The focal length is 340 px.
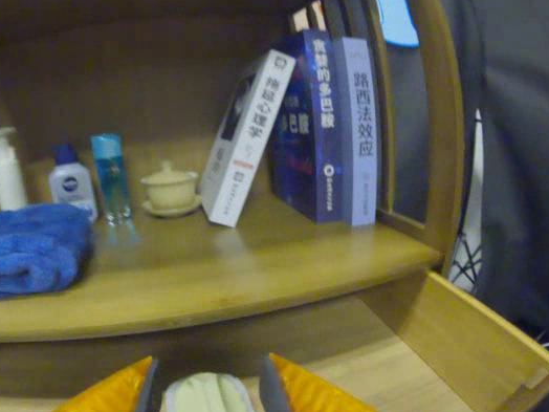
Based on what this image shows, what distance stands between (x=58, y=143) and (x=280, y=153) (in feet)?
1.139

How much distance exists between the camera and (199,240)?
37.1 cm

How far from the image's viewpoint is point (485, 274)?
39.55 inches

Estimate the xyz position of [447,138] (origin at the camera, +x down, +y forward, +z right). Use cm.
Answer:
(-7.4, 29.2, 16.6)

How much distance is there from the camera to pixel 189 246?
0.354 metres

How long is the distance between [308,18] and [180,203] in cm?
38.4

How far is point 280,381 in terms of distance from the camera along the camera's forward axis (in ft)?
0.375

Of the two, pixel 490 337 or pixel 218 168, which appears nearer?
pixel 490 337

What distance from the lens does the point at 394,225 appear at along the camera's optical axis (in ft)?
1.266

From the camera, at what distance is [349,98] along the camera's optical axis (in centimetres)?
36.5

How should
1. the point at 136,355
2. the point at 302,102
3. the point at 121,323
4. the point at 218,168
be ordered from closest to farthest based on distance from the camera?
the point at 121,323
the point at 136,355
the point at 302,102
the point at 218,168

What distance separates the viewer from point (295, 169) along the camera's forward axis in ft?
1.496

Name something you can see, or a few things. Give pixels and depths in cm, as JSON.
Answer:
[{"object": "drawer", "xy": [454, 343], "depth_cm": 26.4}, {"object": "lidded cup", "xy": [170, 187], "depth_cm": 43.2}, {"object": "countertop", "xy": [202, 280], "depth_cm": 28.0}, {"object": "folded blue towel", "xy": [3, 254], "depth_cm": 22.3}]

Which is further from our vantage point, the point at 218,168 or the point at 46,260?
the point at 218,168

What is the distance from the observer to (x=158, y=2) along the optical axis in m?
0.401

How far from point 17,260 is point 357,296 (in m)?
0.384

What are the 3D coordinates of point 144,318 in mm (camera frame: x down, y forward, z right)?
(93, 222, -92)

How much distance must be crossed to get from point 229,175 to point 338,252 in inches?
6.36
